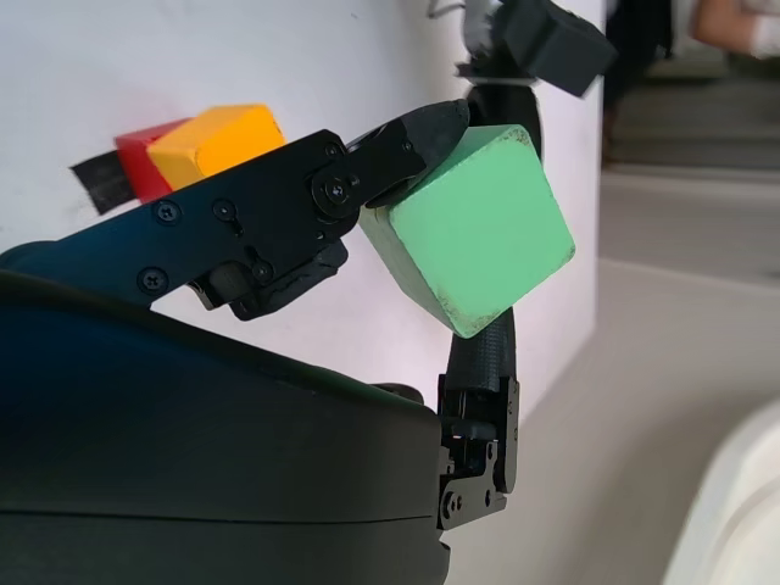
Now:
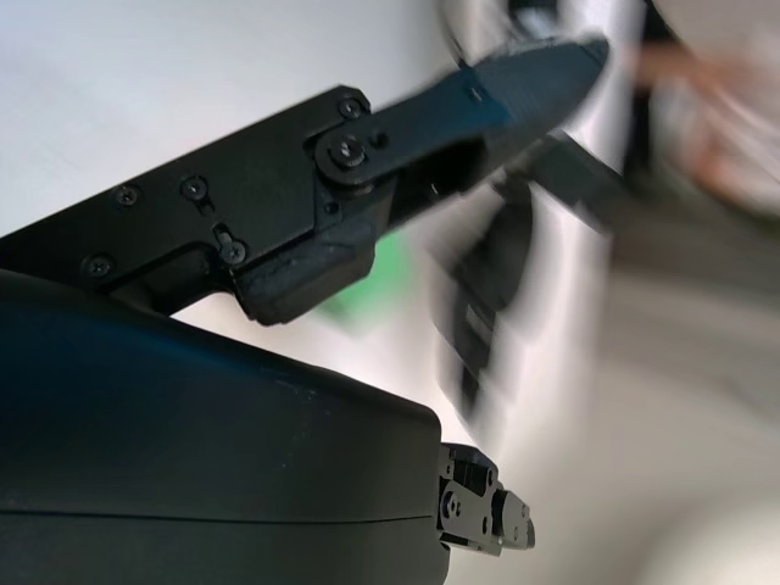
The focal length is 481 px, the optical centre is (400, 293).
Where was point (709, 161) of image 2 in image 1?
[738, 21]
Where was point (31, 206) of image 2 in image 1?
out of view
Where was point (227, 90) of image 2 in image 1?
[162, 31]
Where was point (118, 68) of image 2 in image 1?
[26, 21]
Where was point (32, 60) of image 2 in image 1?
out of view
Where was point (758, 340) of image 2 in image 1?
out of view
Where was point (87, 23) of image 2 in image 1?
out of view
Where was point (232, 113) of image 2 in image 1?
[174, 57]
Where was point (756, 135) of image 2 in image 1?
out of view
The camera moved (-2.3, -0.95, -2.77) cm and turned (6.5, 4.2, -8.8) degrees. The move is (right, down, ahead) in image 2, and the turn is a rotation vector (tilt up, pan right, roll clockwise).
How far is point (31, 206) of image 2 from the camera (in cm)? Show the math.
In image 1: out of view, so can't triangulate
Depth ≈ 25.1 cm
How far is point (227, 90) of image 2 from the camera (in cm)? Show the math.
In image 1: (162, 31)
Lens distortion: small
Corrected for the turn = (162, 31) rotated by (-6.5, -4.2, 8.8) degrees = (171, 56)
Disparity in x = 171 − 227 = -56 px
Pixels from centre = 171 − 400 = -229 px
Depth = (focal length × move right − pixels from centre × move ahead) / disparity = (481 × (-2.3) − (-229) × (-2.77)) / (-56) = (-1106.3 − 634.33) / (-56) = -1740.63 / (-56) = 31.1 cm
